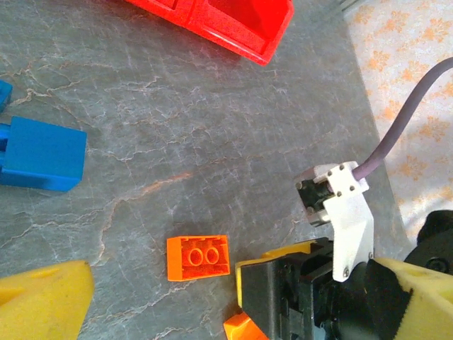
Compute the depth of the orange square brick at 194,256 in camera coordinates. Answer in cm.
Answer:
21.9
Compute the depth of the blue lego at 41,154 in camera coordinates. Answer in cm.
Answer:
15.5
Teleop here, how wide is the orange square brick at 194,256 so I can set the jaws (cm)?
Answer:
3.1
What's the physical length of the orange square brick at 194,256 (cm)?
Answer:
5.2
